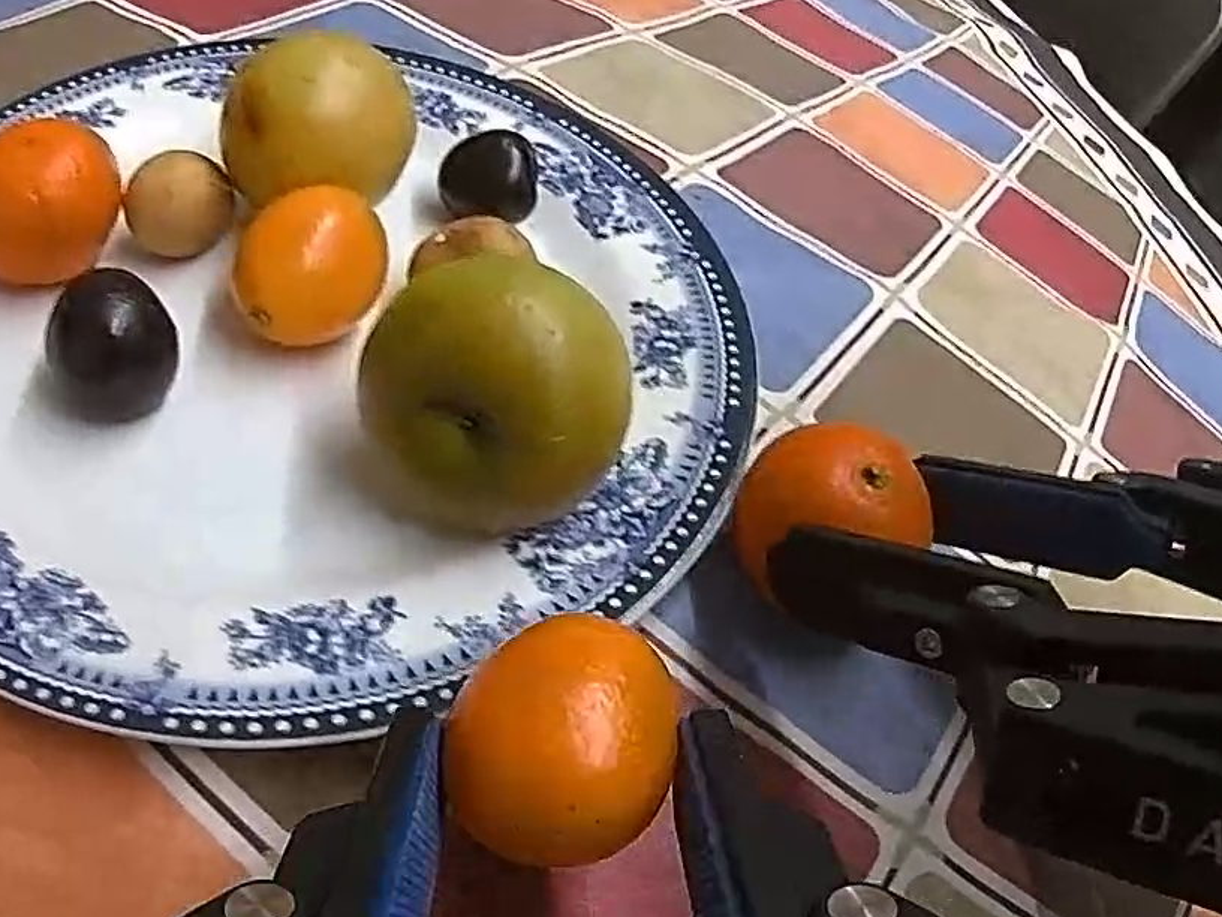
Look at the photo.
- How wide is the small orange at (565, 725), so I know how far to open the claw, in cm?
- 3.0 centimeters.
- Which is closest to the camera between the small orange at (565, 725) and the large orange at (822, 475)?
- The small orange.
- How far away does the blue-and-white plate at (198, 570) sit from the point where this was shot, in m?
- 0.153 meters.
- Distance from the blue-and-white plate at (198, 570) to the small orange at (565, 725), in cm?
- 7.9 centimeters.
